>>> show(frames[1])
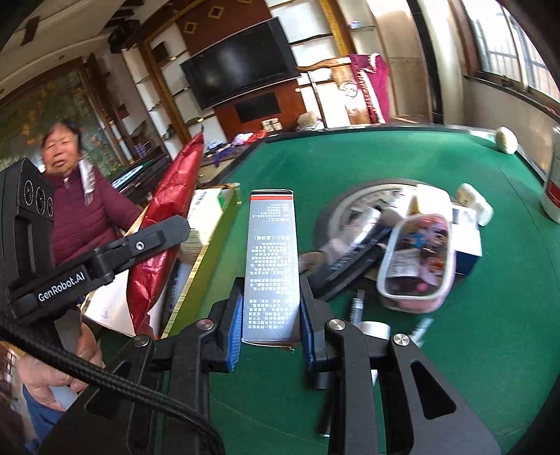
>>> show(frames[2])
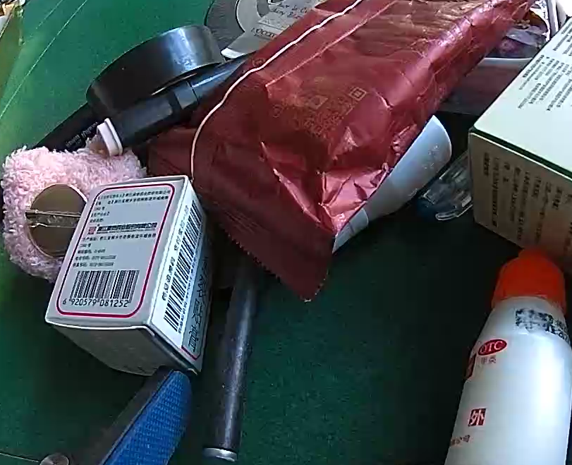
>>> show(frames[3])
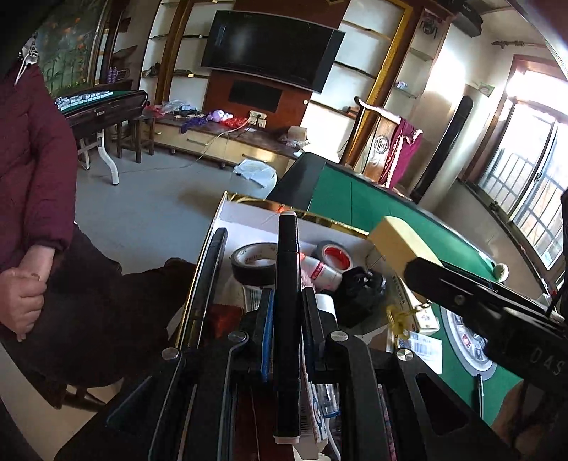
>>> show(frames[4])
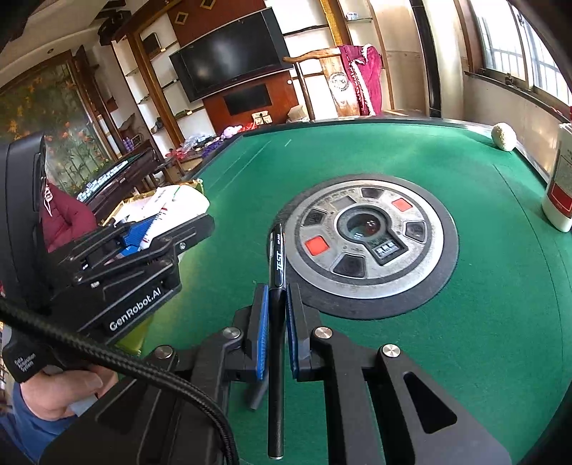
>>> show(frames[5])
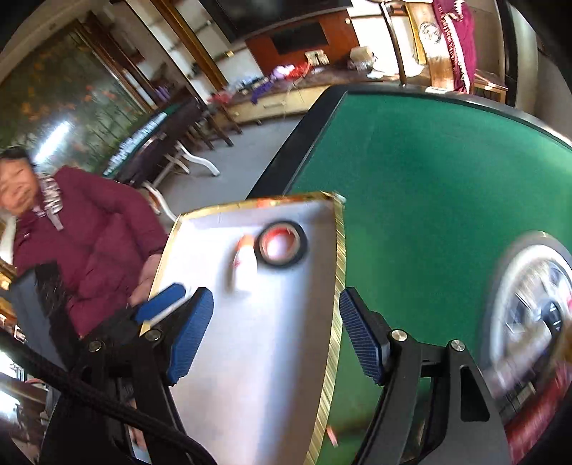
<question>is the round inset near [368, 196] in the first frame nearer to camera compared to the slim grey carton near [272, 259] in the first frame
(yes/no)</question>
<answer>No.</answer>
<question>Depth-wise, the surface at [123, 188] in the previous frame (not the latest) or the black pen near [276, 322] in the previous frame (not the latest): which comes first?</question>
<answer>The black pen near [276, 322] in the previous frame (not the latest).</answer>
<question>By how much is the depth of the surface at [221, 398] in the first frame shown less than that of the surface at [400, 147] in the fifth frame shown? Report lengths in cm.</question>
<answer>10.3 cm.</answer>
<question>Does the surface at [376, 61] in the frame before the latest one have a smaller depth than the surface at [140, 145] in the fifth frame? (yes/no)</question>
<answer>Yes.</answer>
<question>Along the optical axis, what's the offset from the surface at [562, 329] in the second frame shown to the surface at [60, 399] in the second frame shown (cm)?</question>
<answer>3.6 cm.</answer>
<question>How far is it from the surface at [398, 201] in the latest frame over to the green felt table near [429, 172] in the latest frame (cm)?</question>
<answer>6.9 cm.</answer>
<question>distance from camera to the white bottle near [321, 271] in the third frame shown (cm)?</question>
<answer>21.7 cm.</answer>
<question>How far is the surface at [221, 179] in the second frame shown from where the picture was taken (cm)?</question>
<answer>12.3 cm.</answer>
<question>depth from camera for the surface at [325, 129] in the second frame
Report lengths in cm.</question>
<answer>10.8 cm.</answer>
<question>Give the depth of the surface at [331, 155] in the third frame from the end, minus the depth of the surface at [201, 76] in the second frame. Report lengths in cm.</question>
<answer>173.4 cm.</answer>
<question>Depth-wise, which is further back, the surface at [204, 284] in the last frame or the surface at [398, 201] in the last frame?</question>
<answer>The surface at [204, 284] in the last frame.</answer>
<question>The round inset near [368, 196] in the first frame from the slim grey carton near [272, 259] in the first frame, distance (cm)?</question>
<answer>26.0 cm.</answer>
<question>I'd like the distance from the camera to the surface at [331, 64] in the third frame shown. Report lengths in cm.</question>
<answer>133.3 cm.</answer>
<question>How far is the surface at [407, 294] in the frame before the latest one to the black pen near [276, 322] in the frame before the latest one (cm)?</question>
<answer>12.6 cm.</answer>
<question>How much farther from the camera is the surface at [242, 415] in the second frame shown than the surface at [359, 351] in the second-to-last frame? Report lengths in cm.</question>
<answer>3.6 cm.</answer>
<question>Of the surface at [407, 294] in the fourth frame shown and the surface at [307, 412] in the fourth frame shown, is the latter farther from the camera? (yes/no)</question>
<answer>No.</answer>
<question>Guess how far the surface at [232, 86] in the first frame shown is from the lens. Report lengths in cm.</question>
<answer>181.7 cm.</answer>
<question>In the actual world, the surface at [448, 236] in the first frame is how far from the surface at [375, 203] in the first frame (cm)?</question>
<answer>14.9 cm.</answer>
